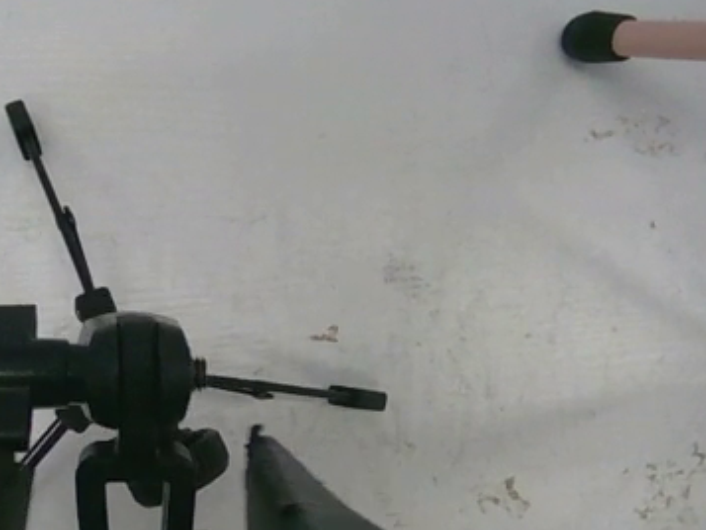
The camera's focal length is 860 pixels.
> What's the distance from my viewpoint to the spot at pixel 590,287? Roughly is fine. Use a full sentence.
Measured from the camera, the spot at pixel 590,287 is 37cm away.
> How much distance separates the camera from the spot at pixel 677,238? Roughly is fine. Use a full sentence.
The spot at pixel 677,238 sits 39cm from the camera.
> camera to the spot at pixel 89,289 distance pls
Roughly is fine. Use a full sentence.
The range from the camera to the spot at pixel 89,289 is 31cm.
